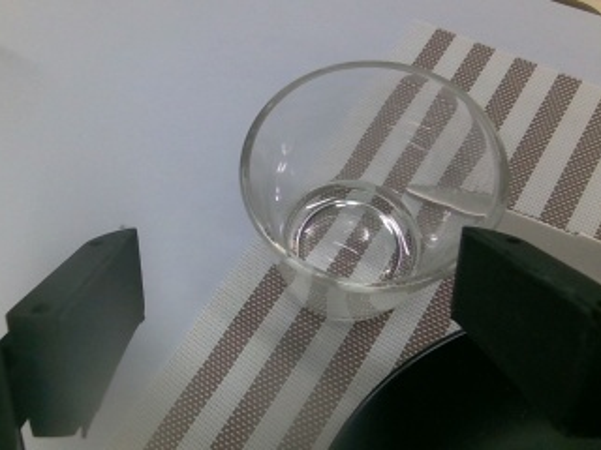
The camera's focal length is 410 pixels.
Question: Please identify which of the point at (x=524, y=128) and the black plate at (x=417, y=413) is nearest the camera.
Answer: the black plate at (x=417, y=413)

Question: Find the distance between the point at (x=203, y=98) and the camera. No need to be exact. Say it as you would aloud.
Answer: nine inches

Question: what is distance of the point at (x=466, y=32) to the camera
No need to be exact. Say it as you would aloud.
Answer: ten inches

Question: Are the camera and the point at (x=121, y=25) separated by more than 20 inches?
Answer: no

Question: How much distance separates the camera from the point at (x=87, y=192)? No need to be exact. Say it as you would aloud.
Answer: eight inches

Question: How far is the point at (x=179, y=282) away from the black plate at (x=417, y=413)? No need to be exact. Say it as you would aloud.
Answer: five inches

